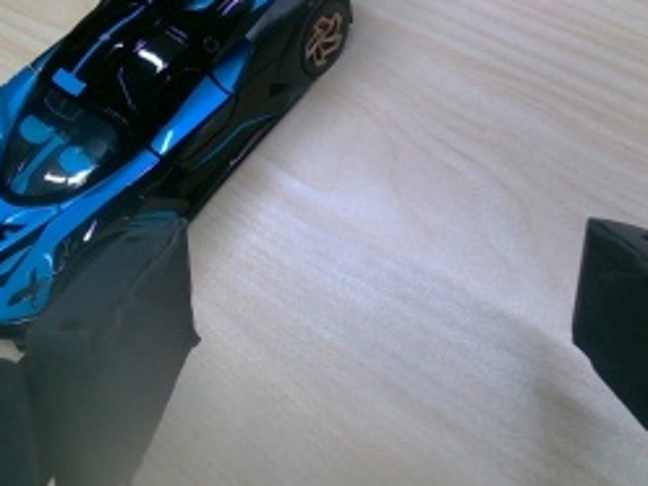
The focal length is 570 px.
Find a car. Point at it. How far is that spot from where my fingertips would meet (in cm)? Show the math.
Where the fingertips would meet: pixel (378, 252), depth ≈ 11.2 cm
Car: pixel (105, 142), depth ≈ 14.2 cm
Forward = object depth - fingertip depth = 14.2 - 11.2 = 3.0 cm
Right of the fingertips ≈ -6.6 cm
Down from the fingertips ≈ -2.6 cm
Total distance = √(forward² + right² + down²) = √(3.0² + (-6.6)² + (-2.6)²) = 7.7 cm
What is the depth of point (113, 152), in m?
0.141
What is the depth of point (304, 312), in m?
0.140
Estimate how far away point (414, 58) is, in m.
0.171
